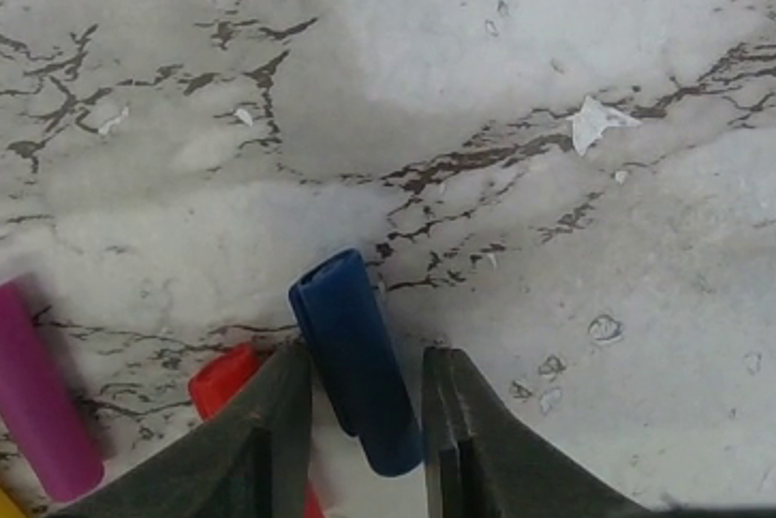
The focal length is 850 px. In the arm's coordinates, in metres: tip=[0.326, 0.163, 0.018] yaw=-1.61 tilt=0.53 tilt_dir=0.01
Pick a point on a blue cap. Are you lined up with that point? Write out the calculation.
Blue cap: pixel (355, 358)
Going straight down, the gripper lands at: (367, 362)
Gap right in the image ≈ -0.001 m
Gap up in the image ≈ 0.003 m
Image right, in the arm's axes = (cos(yaw), sin(yaw)) = (cos(-1.61), sin(-1.61)) = (-0.039, -0.999)
Image up, in the arm's axes = (-sin(yaw), cos(yaw)) = (0.999, -0.039)
Move = gap right · image right + gap up · image up = -0.001 · (-0.039, -0.999) + 0.003 · (0.999, -0.039) = (0.003, 0.001) m
Target = tip + move = (0.326, 0.163) + (0.003, 0.001) = (0.329, 0.164) m
Distance to move = √(0.003² + 0.001²) = 0.003 m
Lined up (within 0.02 m)? 0.003 < 0.02, so yes
